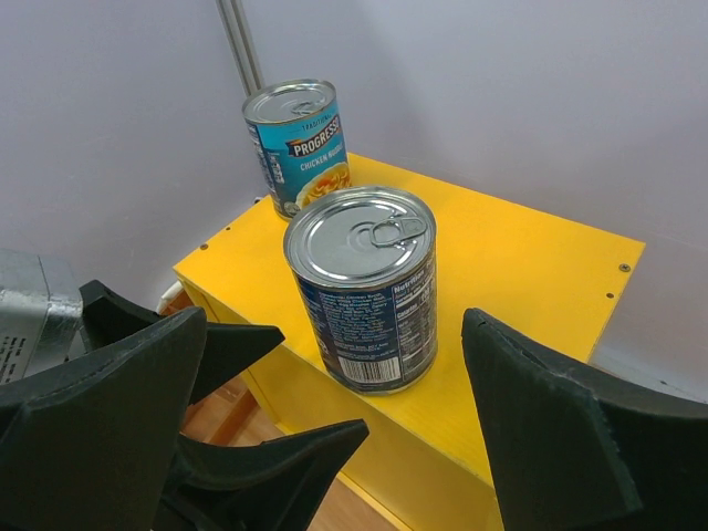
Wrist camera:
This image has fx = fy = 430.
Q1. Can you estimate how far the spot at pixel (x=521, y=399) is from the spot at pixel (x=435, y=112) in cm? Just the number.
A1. 55.9

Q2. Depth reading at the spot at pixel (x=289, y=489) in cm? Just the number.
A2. 19.3

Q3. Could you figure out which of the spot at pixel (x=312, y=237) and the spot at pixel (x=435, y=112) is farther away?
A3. spot at pixel (x=435, y=112)

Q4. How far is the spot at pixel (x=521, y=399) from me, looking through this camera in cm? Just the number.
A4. 9.9

